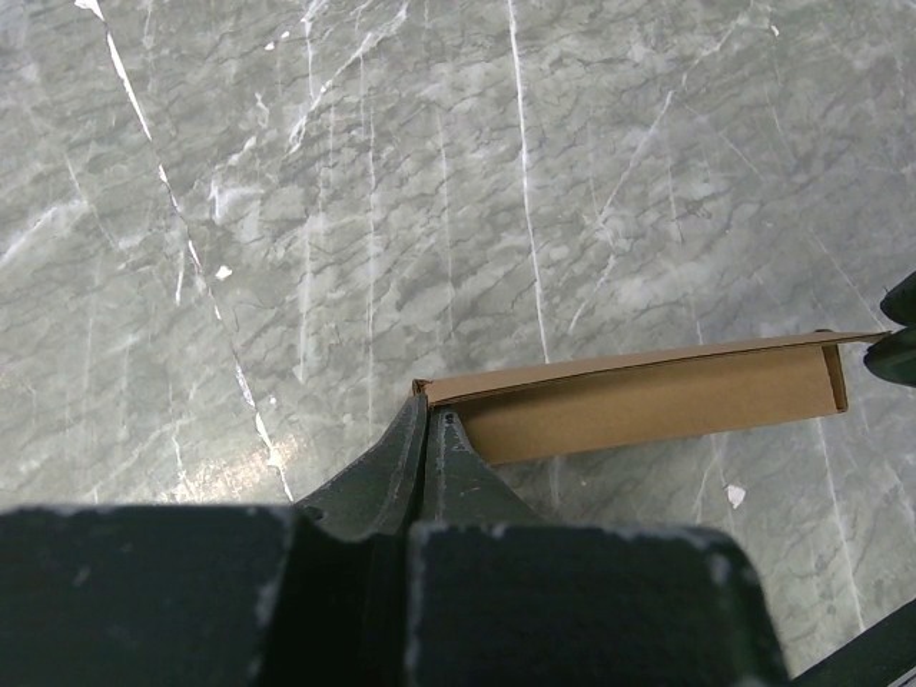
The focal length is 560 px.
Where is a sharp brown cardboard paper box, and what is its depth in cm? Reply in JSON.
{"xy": [541, 411], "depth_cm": 15.1}
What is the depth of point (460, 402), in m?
0.144
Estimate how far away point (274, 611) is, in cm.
3.4
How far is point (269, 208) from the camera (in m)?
0.254
